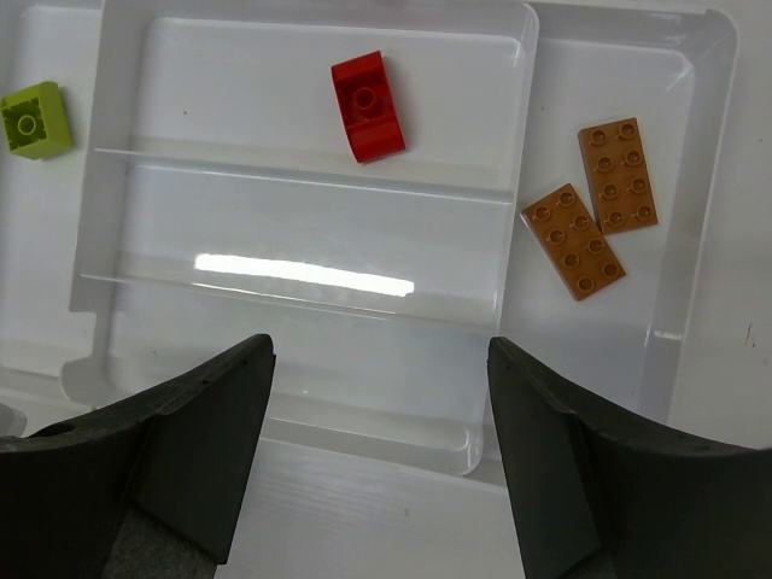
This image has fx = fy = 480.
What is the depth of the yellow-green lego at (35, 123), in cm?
30.6
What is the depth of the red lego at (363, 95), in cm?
28.1
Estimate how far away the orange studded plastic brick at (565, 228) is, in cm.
28.3
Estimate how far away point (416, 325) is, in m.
0.296
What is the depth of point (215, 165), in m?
0.310
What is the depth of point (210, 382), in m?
0.102
